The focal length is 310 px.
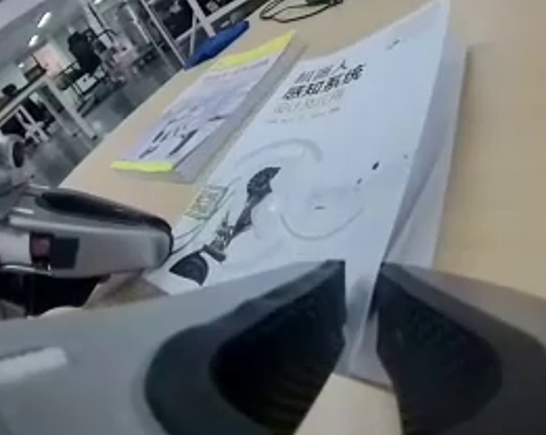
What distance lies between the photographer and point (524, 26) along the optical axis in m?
0.182

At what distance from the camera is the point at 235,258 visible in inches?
8.07

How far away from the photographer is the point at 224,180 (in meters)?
0.271

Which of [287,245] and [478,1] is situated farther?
[478,1]

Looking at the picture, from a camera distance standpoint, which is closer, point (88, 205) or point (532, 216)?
point (532, 216)

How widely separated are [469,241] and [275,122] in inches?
8.01

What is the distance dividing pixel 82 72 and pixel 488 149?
7740 mm

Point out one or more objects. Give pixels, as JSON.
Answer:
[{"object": "white book", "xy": [333, 128]}]

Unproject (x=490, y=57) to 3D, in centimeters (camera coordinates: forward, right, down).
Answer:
(18.6, 16.9, -11.8)

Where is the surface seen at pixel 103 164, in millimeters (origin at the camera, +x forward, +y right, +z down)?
(516, -279, -73)

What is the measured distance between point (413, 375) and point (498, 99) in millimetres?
173

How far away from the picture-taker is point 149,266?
0.759 ft

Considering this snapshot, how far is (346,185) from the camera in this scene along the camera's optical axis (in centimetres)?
17.9

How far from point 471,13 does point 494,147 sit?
0.695 ft

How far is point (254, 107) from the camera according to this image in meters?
0.344

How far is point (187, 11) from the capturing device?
4.449 metres

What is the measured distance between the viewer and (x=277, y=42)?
411mm

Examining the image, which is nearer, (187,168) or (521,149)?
(521,149)
